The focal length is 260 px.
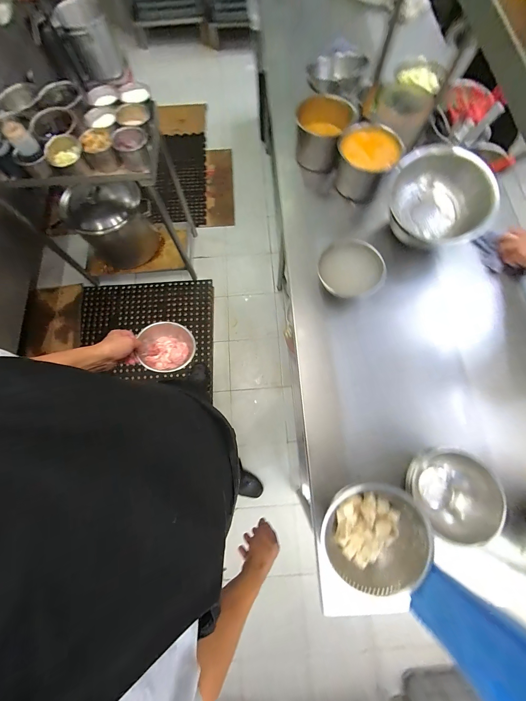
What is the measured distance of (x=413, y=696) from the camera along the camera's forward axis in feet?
3.744

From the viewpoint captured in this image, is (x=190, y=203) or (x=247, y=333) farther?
(x=190, y=203)

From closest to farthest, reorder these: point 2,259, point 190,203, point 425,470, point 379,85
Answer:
point 425,470, point 379,85, point 2,259, point 190,203

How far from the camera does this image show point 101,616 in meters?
0.159

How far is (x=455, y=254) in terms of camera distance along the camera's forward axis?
816mm

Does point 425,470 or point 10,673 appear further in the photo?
point 425,470

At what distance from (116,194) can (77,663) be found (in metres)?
1.810

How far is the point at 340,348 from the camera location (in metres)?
1.151

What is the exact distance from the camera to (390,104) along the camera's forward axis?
0.792 metres

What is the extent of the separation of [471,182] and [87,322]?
205.0 cm

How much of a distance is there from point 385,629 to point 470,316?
1.578m

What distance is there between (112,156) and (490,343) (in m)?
1.517

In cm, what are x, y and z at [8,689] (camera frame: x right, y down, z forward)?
(-11.9, 15.9, 12.3)

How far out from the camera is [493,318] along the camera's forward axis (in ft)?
2.671

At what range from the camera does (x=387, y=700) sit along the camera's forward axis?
1.165 m

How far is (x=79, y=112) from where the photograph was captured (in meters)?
1.098

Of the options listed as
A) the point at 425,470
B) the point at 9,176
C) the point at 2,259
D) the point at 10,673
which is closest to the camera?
the point at 10,673

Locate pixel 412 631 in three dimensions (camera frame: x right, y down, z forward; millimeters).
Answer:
(729, 1371, 1279)

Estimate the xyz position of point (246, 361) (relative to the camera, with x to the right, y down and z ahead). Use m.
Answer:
(-0.100, 0.067, 1.637)

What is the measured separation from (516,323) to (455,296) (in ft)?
0.576

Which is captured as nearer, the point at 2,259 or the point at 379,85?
the point at 379,85

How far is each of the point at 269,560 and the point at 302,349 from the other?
0.832m

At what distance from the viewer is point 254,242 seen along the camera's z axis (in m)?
1.933
